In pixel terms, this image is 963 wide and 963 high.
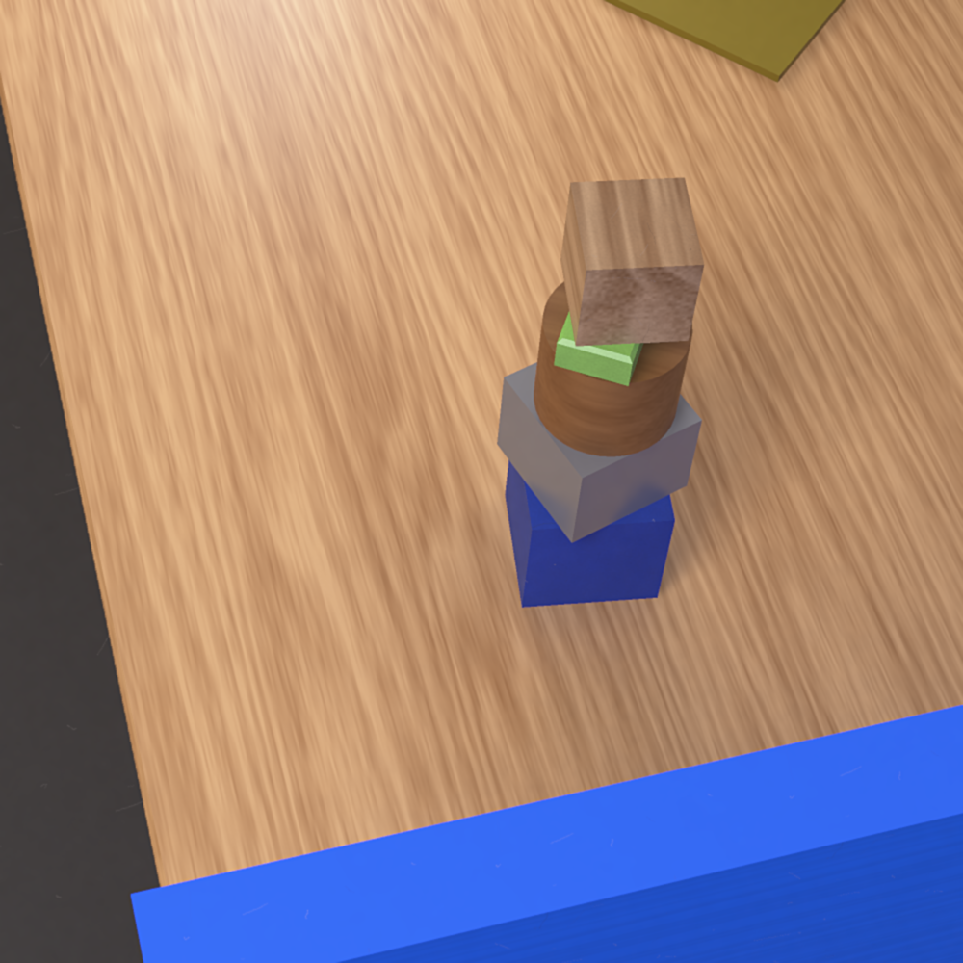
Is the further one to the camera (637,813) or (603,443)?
(603,443)

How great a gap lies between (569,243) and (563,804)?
0.34 meters

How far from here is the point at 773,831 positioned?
0.36 meters

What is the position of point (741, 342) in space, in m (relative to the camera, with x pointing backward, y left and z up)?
(-0.866, -0.108, 0.058)

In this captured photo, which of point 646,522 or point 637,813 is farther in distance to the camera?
point 646,522

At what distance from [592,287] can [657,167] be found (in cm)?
29.0

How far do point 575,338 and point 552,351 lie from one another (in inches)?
0.81

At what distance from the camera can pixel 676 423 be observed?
72.3cm

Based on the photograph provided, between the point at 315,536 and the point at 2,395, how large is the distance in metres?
0.87

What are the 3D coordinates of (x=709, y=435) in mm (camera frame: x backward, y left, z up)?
(-836, -92, 18)

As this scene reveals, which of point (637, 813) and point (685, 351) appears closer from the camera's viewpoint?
point (637, 813)

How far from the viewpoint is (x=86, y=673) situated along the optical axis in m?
1.47

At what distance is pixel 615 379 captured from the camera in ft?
2.22

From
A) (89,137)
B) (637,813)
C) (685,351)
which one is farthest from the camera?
(89,137)

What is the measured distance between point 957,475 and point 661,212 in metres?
0.24

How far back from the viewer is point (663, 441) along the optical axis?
0.72 metres

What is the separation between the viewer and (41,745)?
143.6 centimetres

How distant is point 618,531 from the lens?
0.75 m

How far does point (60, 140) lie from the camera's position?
91.2 centimetres

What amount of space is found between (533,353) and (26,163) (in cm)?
23.9

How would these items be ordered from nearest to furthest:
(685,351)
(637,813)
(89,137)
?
(637,813) < (685,351) < (89,137)

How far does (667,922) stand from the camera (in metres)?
0.36

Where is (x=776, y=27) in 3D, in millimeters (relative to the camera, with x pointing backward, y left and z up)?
(-973, -138, 212)
